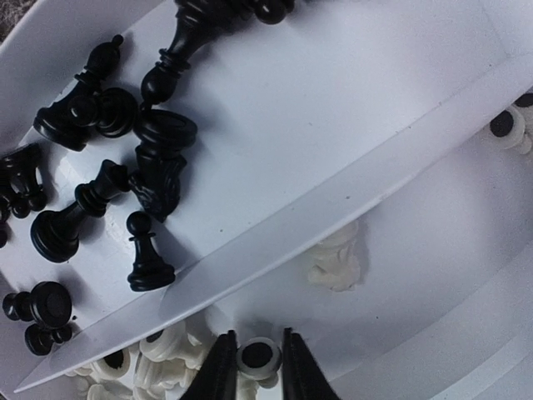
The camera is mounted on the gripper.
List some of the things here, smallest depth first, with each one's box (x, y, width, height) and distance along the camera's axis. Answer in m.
- black chess piece: [142, 0, 153, 105]; 0.062 m
- black chess piece: [33, 35, 90, 117]; 0.064 m
- black chess piece: [129, 110, 68, 112]; 0.066 m
- black chess piece: [68, 88, 70, 50]; 0.071 m
- black chess piece: [0, 143, 47, 69]; 0.074 m
- black chess piece: [31, 160, 98, 103]; 0.075 m
- white plastic box: [0, 0, 533, 400]; 0.079 m
- black chess piece: [127, 212, 48, 80]; 0.080 m
- black chess piece: [2, 282, 70, 48]; 0.084 m
- black chess piece: [25, 324, 47, 32]; 0.093 m

